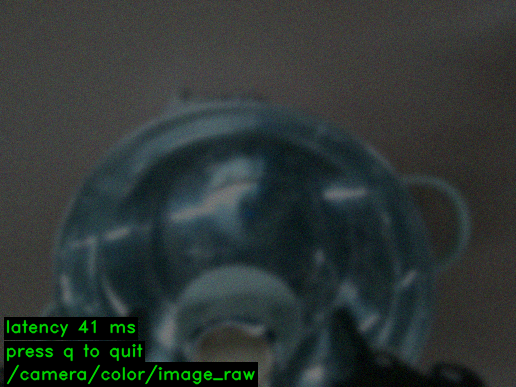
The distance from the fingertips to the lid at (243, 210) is 0.07 meters.
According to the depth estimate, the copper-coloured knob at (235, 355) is 0.14 meters from the camera.
